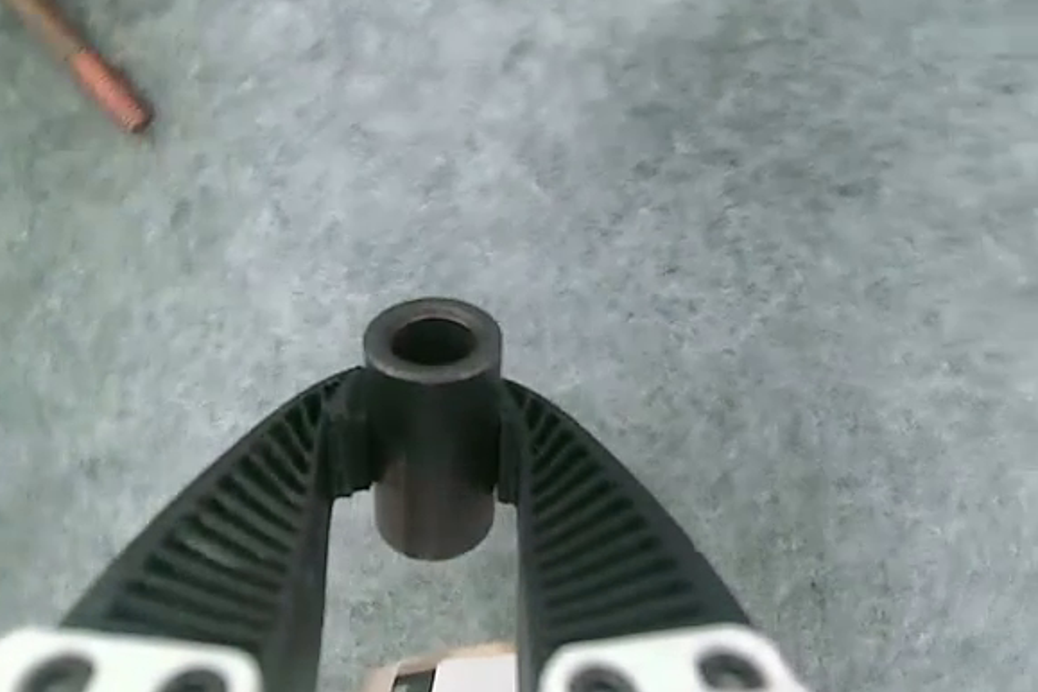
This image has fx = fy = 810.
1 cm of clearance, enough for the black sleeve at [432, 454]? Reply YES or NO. NO
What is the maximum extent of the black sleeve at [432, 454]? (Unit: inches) Around 1.6 in
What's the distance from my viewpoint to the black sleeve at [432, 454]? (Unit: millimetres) Around 118 mm
